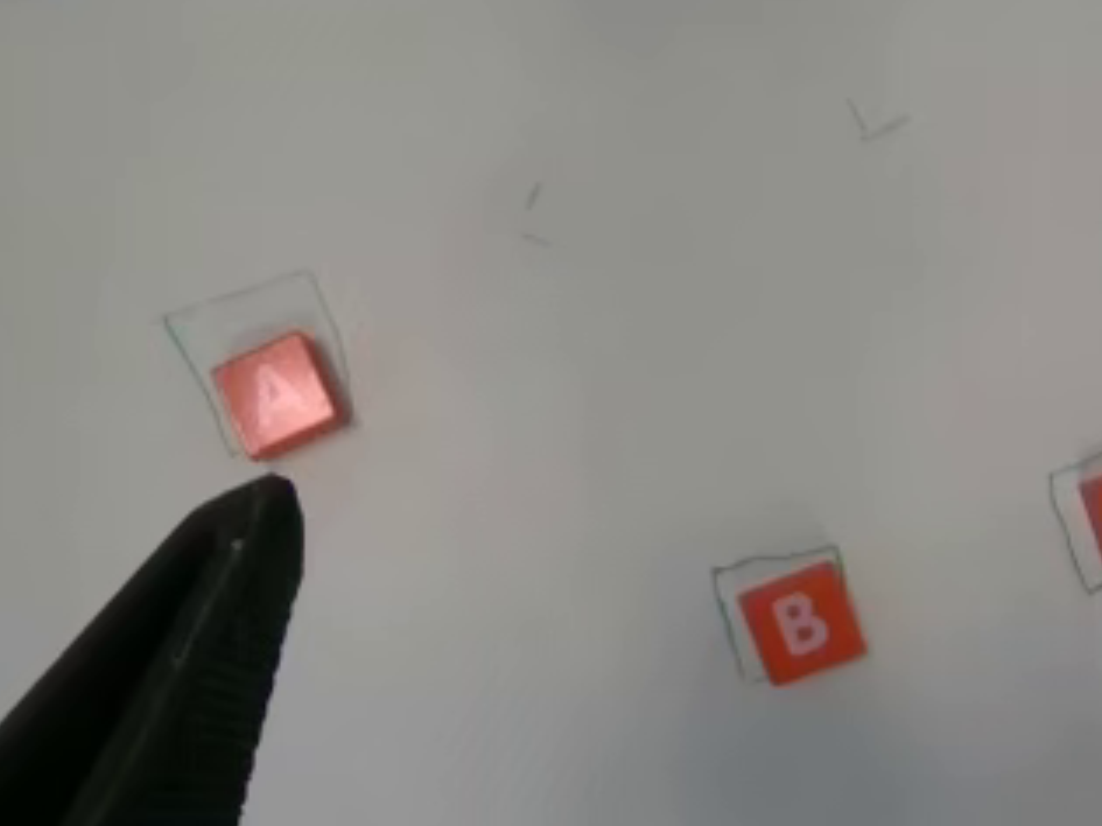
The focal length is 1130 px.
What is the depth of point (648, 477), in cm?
35.4
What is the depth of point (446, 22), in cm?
35.5
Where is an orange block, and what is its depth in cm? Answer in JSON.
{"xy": [802, 621], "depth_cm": 33.8}
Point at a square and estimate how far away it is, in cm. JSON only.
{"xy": [281, 404], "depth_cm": 33.9}
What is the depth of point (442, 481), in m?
0.354
